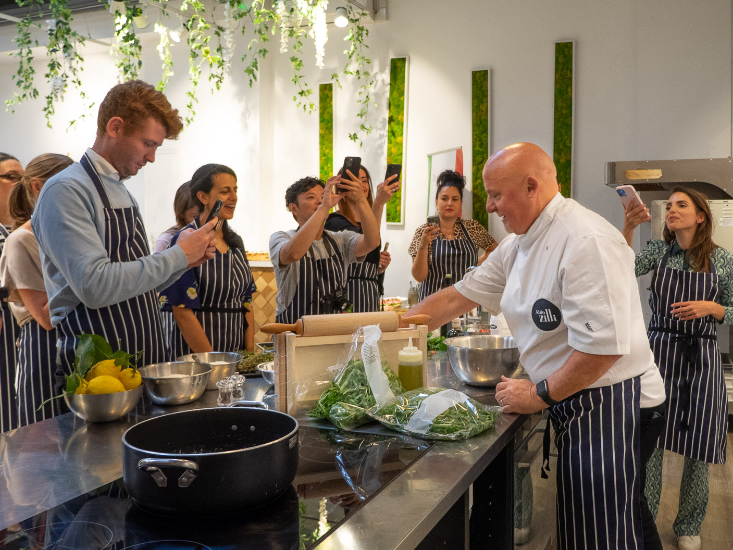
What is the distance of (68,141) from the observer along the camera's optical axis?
8.78 m

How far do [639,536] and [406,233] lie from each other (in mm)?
5279

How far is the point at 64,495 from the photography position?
1259 millimetres

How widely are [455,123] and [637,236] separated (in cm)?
208

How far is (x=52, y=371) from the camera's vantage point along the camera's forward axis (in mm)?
2324

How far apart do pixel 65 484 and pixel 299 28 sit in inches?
243

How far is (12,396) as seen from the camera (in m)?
3.28

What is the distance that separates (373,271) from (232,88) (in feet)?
13.3

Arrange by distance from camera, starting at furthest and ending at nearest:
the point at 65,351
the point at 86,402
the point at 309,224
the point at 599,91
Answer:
the point at 599,91, the point at 309,224, the point at 65,351, the point at 86,402

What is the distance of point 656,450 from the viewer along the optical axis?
3313mm

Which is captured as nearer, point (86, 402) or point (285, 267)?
point (86, 402)

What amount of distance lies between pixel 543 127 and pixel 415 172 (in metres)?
1.34

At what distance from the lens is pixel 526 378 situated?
217cm

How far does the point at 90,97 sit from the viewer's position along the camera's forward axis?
8.56m

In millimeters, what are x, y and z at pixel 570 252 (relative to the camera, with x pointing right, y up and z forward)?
(548, 61, 1820)

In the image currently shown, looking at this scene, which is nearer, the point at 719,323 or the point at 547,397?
the point at 547,397

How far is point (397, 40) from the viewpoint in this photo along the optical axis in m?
7.00

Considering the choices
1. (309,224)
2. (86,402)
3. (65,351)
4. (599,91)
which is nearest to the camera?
(86,402)

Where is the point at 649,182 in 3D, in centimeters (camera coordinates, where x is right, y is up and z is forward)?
(219, 72, 527)

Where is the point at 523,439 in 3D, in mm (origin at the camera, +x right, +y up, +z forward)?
(493, -516, 2108)

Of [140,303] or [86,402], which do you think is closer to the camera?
[86,402]

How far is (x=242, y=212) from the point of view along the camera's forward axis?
750cm

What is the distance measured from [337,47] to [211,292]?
4760 millimetres
